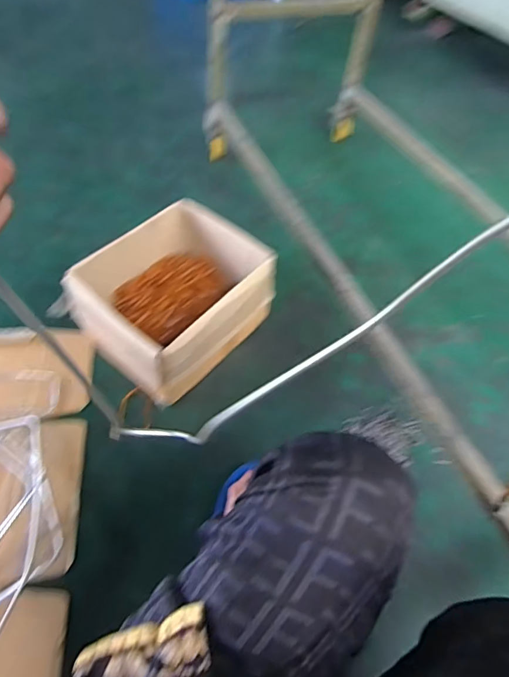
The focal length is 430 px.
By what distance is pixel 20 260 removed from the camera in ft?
3.275

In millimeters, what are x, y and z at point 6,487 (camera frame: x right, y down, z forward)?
(-426, 251, 744)

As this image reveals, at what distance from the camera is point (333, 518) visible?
1.208 ft

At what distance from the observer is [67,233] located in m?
1.082

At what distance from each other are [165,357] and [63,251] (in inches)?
22.39

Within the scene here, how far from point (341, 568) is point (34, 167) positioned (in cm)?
123.8

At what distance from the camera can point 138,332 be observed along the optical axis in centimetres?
84.0

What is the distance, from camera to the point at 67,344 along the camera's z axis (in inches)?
35.39

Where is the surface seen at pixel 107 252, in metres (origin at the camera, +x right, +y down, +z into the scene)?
(-0.285, -0.169, 0.809)

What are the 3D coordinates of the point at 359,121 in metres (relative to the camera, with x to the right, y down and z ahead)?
(0.352, -0.744, 1.424)

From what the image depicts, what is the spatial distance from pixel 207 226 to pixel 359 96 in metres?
0.855

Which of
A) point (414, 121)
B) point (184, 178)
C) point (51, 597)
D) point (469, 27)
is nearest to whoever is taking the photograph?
point (51, 597)

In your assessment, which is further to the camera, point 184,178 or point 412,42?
point 412,42

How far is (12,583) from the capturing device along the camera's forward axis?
0.644 metres

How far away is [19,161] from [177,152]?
1.632 feet

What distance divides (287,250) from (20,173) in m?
0.746

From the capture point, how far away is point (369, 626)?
1.354 ft

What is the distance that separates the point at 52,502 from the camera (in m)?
0.706

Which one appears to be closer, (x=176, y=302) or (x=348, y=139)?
(x=176, y=302)

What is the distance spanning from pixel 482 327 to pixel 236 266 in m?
0.557

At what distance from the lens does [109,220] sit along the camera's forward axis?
115.9 cm

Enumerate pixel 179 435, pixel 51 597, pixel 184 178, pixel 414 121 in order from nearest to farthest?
1. pixel 179 435
2. pixel 51 597
3. pixel 184 178
4. pixel 414 121

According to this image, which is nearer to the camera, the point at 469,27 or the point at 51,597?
the point at 51,597
